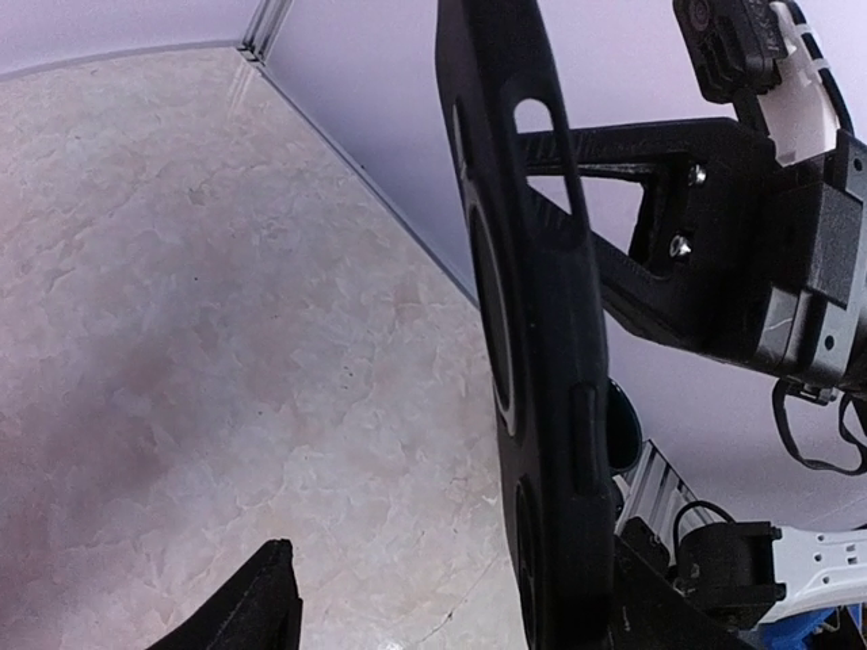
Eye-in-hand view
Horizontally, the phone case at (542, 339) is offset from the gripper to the right.
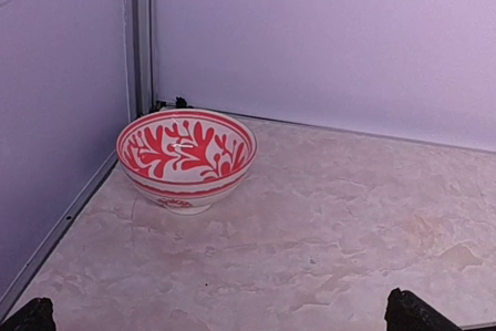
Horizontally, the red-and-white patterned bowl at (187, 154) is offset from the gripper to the left.
